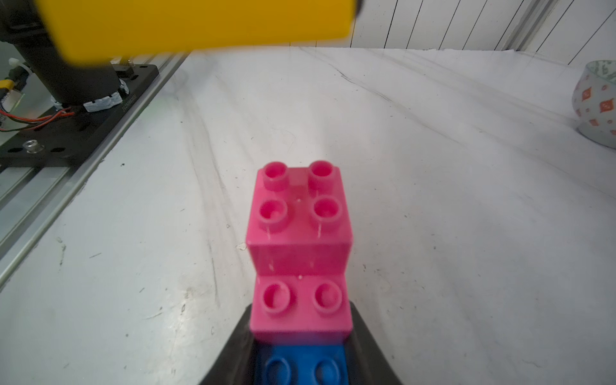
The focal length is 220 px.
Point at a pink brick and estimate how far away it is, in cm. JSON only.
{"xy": [300, 313], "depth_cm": 7.1}
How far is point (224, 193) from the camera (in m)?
0.176
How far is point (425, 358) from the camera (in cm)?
11.1
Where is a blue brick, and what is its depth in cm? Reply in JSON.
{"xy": [287, 365], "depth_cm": 7.2}
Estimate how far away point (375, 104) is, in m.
0.285
